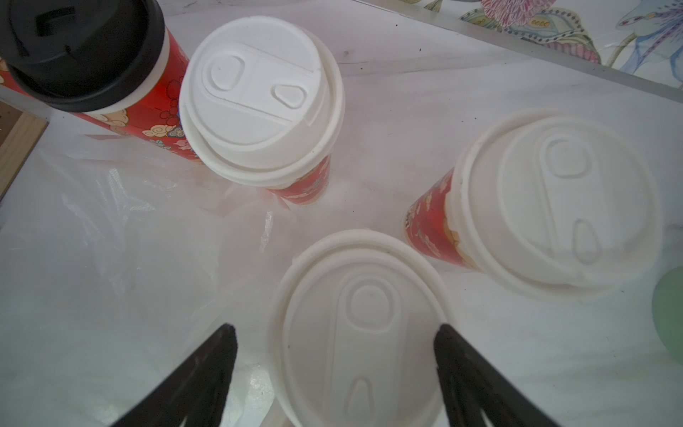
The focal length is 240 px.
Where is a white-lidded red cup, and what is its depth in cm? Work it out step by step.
Location: (261, 92)
Edge pixels: (185, 75), (339, 129)
Size in pixels = √((339 − 185)² + (129 − 75)²) = 163 px
Physical size ≈ 8.1 cm
Distance from the camera = focal length × physical size / size in pixels = 240 × 8.1 / 163 = 11.9 cm
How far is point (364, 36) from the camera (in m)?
0.325
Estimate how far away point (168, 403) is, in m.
0.061
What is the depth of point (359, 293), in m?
0.101
